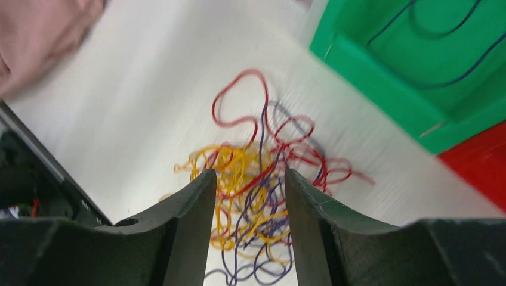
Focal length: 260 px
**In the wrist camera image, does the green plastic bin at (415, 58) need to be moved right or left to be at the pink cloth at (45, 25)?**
left

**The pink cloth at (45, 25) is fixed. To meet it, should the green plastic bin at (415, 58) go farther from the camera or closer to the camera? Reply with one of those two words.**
farther

